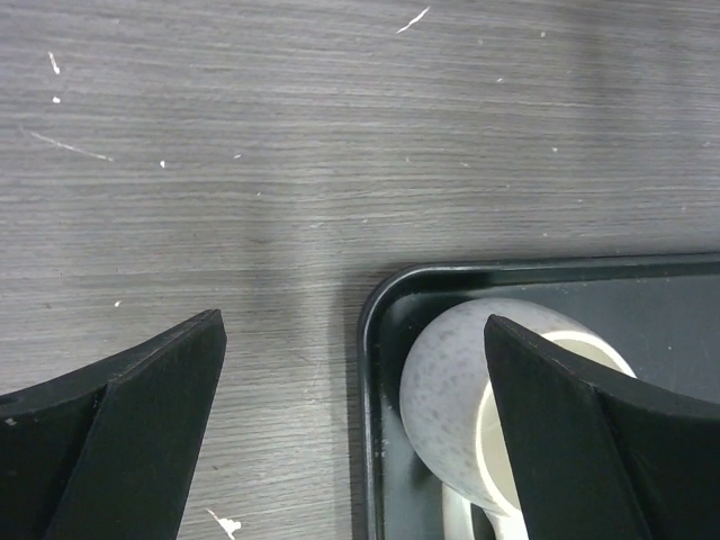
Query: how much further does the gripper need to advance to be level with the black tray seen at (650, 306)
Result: 81mm.
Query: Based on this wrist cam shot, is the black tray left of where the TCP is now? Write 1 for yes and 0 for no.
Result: 0
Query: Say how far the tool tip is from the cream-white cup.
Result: 58mm.
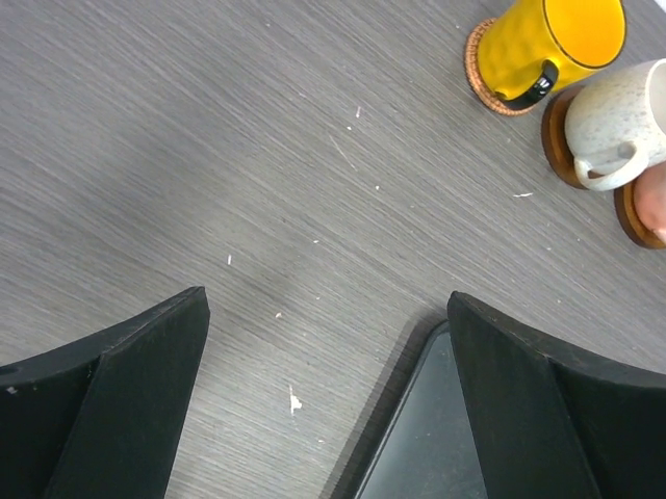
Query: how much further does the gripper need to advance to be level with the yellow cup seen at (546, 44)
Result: 239mm.
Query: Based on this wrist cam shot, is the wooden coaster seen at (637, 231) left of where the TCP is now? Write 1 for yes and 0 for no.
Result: 0
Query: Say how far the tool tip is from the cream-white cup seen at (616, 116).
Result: 341mm.
